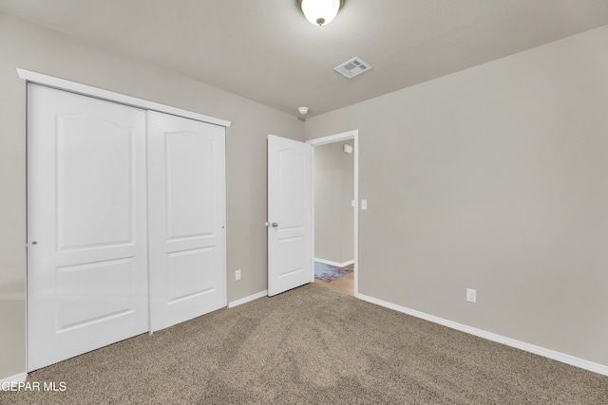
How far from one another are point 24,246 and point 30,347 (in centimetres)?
74

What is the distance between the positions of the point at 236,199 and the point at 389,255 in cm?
195

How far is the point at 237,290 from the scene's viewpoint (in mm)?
2992

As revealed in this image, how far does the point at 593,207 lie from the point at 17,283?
416 cm

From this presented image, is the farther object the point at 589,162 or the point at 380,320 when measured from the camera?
the point at 380,320

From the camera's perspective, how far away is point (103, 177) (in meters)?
2.08

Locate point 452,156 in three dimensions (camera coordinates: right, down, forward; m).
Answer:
(1.49, -0.47, 2.49)

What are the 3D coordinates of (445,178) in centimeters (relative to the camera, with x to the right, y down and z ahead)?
(144, -24, 254)

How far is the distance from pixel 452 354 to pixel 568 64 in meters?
2.46

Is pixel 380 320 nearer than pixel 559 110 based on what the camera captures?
No

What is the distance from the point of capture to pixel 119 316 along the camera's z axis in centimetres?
216

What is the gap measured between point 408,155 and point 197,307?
285cm

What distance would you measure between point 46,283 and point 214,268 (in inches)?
51.8

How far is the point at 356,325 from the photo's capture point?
2512 millimetres

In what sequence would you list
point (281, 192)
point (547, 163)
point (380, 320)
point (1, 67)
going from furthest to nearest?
point (281, 192) > point (380, 320) > point (547, 163) > point (1, 67)

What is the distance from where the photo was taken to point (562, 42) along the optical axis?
1.94 metres

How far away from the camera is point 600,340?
1.83 m

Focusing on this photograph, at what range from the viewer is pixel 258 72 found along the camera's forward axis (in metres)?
2.45

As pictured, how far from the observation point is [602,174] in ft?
5.97

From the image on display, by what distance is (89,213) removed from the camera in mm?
2029

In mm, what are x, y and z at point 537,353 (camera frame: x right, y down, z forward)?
(1916, 1241, 2043)

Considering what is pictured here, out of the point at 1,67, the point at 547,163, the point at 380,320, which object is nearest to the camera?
the point at 1,67
